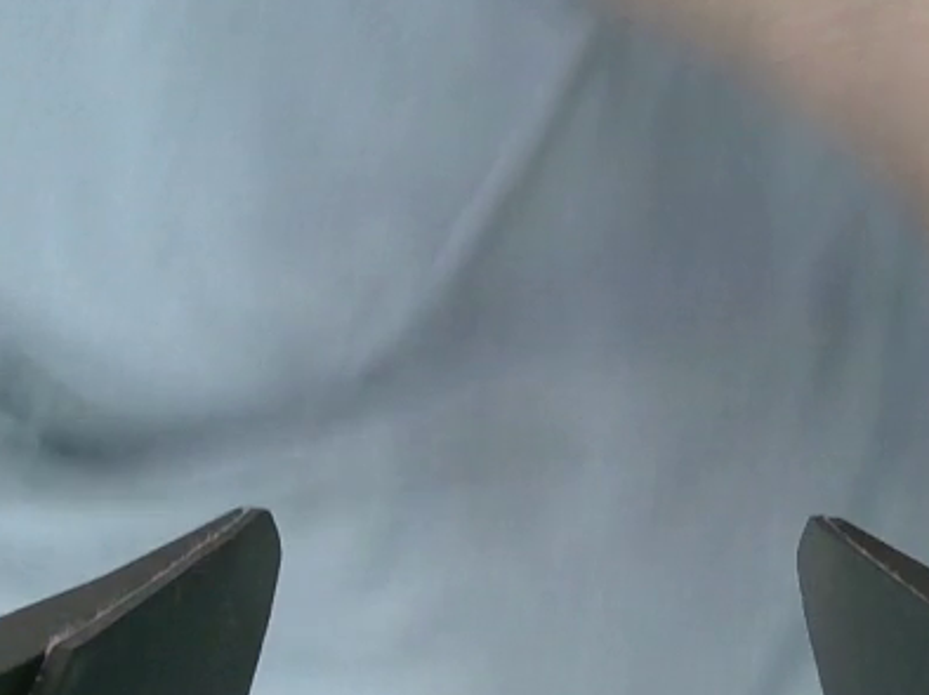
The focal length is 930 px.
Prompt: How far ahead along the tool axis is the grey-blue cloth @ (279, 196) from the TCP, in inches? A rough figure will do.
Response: 4 inches

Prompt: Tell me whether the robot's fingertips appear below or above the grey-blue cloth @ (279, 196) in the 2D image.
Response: below

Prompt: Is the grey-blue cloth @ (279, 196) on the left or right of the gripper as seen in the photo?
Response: left

